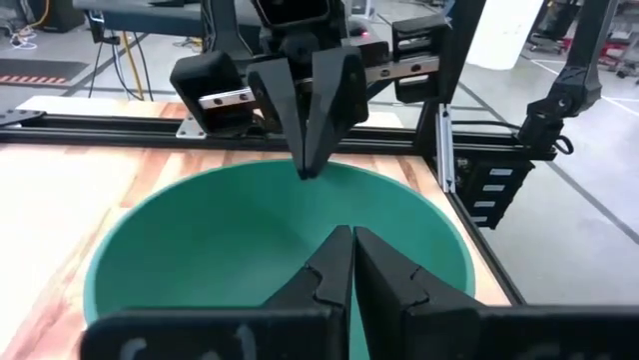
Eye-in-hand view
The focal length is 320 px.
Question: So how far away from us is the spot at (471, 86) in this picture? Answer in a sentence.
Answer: From the viewpoint of this photo, the spot at (471, 86) is 3.29 m away.

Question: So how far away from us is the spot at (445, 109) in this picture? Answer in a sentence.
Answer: From the viewpoint of this photo, the spot at (445, 109) is 0.55 m away.

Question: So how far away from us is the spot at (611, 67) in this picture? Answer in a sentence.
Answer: From the viewpoint of this photo, the spot at (611, 67) is 4.35 m away.

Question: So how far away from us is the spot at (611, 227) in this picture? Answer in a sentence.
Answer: From the viewpoint of this photo, the spot at (611, 227) is 1.81 m away.

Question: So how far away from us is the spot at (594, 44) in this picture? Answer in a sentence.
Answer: From the viewpoint of this photo, the spot at (594, 44) is 0.52 m away.

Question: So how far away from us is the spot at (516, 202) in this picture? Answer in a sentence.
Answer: From the viewpoint of this photo, the spot at (516, 202) is 1.91 m away.

